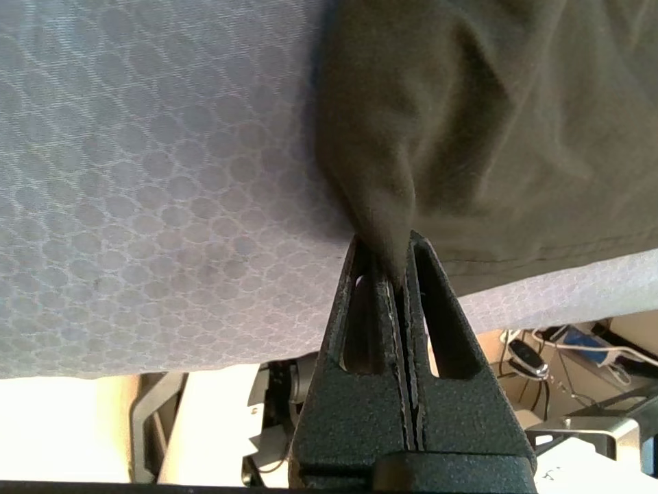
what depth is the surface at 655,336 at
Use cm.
Somewhere near 121.0 centimetres.
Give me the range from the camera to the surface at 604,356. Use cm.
Its depth is about 130.9 centimetres.
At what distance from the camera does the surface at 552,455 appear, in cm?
I'd estimate 41.2 centimetres.
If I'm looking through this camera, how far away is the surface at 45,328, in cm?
13.1 centimetres from the camera.
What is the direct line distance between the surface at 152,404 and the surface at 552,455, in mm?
It comes to 442 millimetres.
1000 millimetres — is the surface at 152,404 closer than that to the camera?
yes
